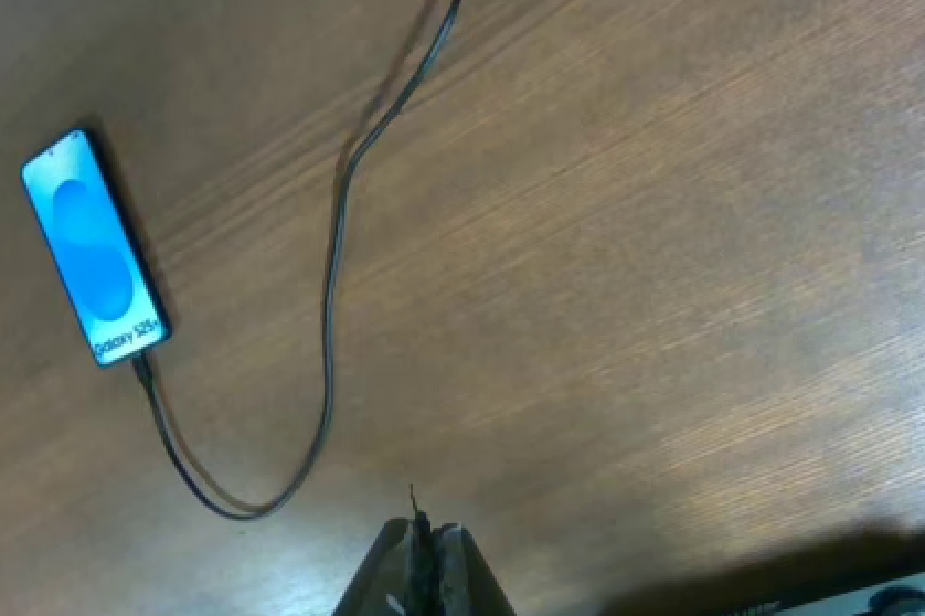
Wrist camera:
Q: how long the phone in real life
A: About 6.2 inches
